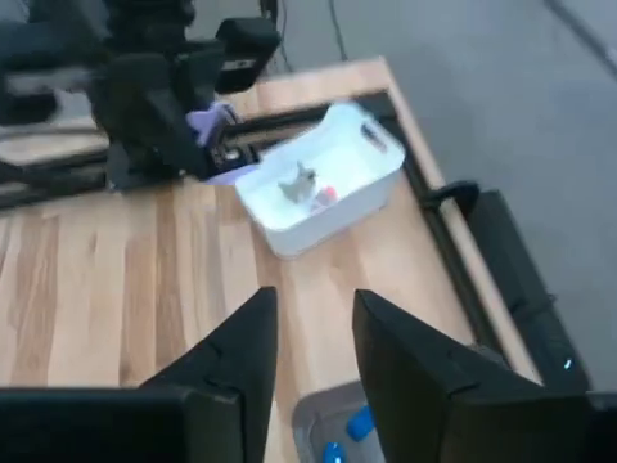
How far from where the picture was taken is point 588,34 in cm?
212.1

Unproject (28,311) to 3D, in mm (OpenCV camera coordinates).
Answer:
(-362, 104, 511)

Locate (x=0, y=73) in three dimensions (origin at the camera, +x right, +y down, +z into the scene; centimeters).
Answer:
(-15.4, -7.9, 19.6)

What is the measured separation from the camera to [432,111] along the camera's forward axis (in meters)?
1.894

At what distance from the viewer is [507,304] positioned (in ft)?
2.677

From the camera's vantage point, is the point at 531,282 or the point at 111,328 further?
the point at 531,282

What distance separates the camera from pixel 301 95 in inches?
27.59

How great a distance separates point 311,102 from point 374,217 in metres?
0.245

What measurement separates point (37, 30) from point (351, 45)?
219.2 cm

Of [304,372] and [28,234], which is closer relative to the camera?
[304,372]

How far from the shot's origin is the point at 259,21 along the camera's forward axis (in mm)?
291

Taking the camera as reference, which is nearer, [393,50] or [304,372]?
[304,372]

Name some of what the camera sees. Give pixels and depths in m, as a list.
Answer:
- white bin (323,180): 0.588 m

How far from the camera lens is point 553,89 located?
192.3 centimetres

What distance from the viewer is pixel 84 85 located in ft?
0.774

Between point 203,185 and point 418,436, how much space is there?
576mm

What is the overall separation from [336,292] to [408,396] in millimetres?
439

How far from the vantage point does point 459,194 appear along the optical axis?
0.548 m
